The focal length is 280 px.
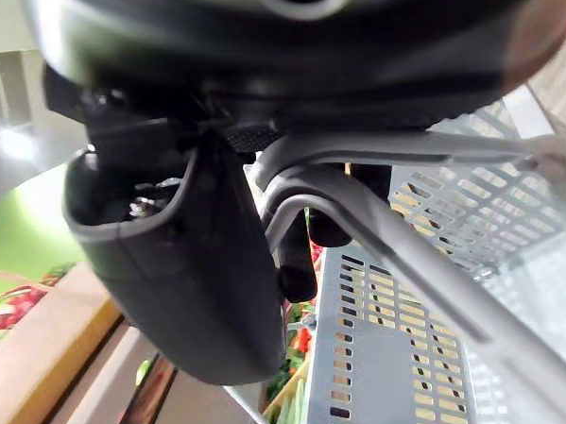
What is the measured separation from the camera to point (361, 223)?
0.072 m

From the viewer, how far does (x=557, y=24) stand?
0.047m

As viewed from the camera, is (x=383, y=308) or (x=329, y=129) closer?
(x=329, y=129)

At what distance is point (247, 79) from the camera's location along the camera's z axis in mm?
49

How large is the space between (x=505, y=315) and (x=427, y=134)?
4.6 centimetres

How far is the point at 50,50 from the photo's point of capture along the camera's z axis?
0.048 meters

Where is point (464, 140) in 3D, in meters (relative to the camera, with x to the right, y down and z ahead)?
(0.051, -0.020, 0.080)

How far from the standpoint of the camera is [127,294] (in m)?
0.055

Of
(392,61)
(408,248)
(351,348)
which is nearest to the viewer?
(392,61)

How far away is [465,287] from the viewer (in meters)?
0.064

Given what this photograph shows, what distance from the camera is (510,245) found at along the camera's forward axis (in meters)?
0.271

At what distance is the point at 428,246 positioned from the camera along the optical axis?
0.223 feet

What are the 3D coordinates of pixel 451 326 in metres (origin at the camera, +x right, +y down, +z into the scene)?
(0.040, 0.027, 0.066)

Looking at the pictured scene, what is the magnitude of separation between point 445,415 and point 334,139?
0.997 feet

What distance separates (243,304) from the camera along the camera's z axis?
6.5 cm

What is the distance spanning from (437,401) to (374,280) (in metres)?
0.124

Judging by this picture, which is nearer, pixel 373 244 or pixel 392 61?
pixel 392 61

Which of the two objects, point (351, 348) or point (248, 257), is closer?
point (248, 257)

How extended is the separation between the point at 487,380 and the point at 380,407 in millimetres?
113

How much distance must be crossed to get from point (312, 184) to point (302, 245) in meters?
0.050

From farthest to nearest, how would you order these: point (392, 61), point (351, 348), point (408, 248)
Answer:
point (351, 348)
point (408, 248)
point (392, 61)

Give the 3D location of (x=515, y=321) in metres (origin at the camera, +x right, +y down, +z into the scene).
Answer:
(0.052, 0.024, 0.061)

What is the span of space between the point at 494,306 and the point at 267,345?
0.183 ft
